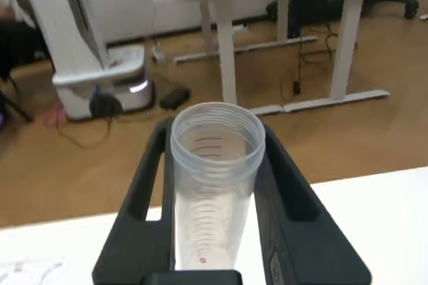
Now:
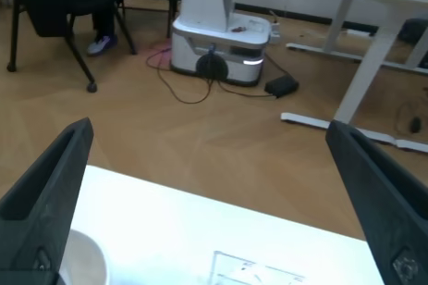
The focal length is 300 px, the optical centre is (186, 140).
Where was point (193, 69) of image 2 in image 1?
[89, 114]
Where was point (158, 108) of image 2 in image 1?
[63, 163]
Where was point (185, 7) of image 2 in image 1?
[56, 62]
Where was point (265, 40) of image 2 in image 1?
[141, 63]
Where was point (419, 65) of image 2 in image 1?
[288, 37]
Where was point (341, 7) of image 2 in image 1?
[202, 13]
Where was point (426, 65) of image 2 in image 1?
[294, 35]
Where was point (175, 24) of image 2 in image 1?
[55, 80]
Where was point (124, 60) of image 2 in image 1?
[23, 130]
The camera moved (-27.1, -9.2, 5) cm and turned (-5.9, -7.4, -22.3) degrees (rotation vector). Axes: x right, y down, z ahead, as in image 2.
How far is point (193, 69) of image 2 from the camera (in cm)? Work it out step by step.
In image 1: (89, 114)
Lens distortion: small
Corrected for the turn = (89, 114) rotated by (5.9, 7.4, 22.3) degrees = (151, 57)
Disparity in x = 151 - 193 = -42 px
Pixels from centre = 151 - 186 = -35 px
Depth = (focal length × move right - pixels from centre × move ahead) / disparity = (300 × (-27.1) - (-35) × 5) / (-42) = (-8130 - (-175)) / (-42) = -7955 / (-42) = 189.4 cm
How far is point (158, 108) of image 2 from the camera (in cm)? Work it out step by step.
In image 1: (63, 163)
Lens distortion: small
Corrected for the turn = (63, 163) rotated by (5.9, 7.4, 22.3) degrees = (111, 93)
Disparity in x = 111 - 158 = -47 px
Pixels from centre = 111 - 186 = -75 px
Depth = (focal length × move right - pixels from centre × move ahead) / disparity = (300 × (-27.1) - (-75) × 5) / (-47) = (-8130 - (-375)) / (-47) = -7755 / (-47) = 165.0 cm
